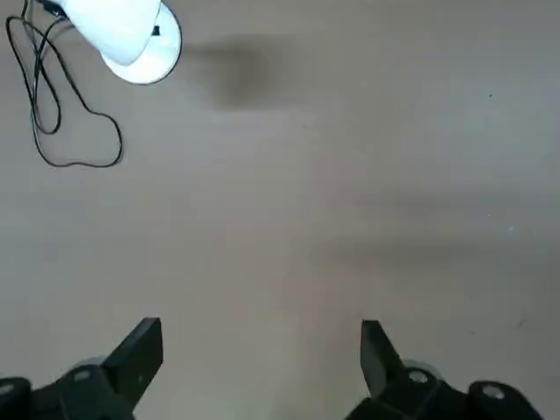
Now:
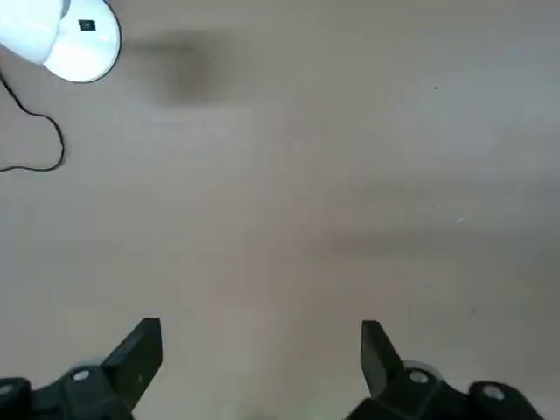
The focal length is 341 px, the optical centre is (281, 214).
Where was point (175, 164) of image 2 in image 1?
[226, 164]
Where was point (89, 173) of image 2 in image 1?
[144, 171]
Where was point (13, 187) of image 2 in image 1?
[72, 182]
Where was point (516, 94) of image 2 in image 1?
out of view
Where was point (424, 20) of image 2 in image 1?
[482, 29]
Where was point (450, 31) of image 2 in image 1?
[508, 40]
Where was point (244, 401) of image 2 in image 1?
[280, 402]
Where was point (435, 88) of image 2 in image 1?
[490, 97]
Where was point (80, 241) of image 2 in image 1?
[131, 235]
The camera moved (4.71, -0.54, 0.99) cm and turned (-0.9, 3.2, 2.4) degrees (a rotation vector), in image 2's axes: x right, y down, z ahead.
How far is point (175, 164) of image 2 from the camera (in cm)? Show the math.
Same point in image 1: (226, 164)
Lens distortion: small
Corrected for the turn = (226, 164) rotated by (0.9, -3.2, -2.4) degrees = (204, 161)
Parallax in x = 204 - 175 = 29 px
Pixels from centre = 204 - 281 = -77 px
Depth = (focal length × move right - pixels from centre × move ahead) / parallax = (341 × 4.71 - (-77) × 0.99) / 29 = (1606.11 - (-76.23)) / 29 = 1682.34 / 29 = 58.0 cm
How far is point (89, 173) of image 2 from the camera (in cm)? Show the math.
Same point in image 1: (144, 171)
Lens distortion: small
Corrected for the turn = (144, 171) rotated by (0.9, -3.2, -2.4) degrees = (119, 171)
Parallax in x = 119 - 89 = 30 px
Pixels from centre = 119 - 281 = -162 px
Depth = (focal length × move right - pixels from centre × move ahead) / parallax = (341 × 4.71 - (-162) × 0.99) / 30 = (1606.11 - (-160.38)) / 30 = 1766.49 / 30 = 58.9 cm
